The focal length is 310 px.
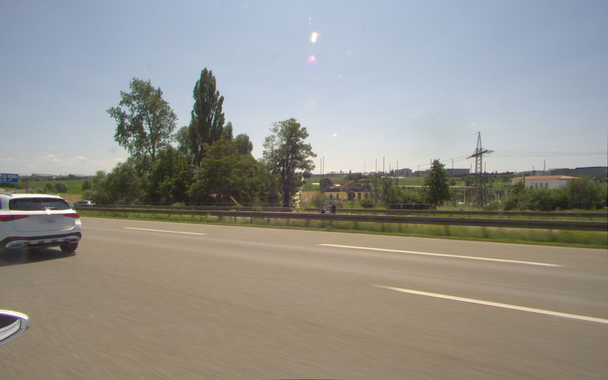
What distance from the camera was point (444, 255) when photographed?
868cm

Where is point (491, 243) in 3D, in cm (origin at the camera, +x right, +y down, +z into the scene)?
(666, 162, 1109)

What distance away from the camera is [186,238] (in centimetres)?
1209

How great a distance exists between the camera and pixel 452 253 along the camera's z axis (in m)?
8.89

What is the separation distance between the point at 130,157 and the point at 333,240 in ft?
246

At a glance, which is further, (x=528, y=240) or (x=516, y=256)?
(x=528, y=240)

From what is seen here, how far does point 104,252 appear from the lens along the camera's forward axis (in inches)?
351

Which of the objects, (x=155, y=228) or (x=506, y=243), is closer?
(x=506, y=243)

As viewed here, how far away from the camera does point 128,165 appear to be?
71341 millimetres

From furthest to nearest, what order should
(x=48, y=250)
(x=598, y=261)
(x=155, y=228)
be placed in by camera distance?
1. (x=155, y=228)
2. (x=598, y=261)
3. (x=48, y=250)

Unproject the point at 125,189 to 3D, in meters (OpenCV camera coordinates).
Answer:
(-42.41, -1.44, 73.77)

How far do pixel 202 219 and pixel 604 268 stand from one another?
1877 cm

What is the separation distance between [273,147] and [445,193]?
46229mm

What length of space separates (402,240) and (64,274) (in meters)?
10.2

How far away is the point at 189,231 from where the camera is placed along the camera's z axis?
15.3 meters

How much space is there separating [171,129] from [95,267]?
233ft

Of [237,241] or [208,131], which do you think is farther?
[208,131]

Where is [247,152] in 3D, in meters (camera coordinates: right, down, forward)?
(-14.66, -10.58, 79.54)

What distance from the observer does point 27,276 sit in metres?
6.09

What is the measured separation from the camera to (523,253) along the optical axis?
895cm

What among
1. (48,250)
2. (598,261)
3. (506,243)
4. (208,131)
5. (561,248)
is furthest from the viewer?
(208,131)

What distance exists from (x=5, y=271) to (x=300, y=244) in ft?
24.0

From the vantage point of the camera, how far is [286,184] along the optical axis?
55953 millimetres
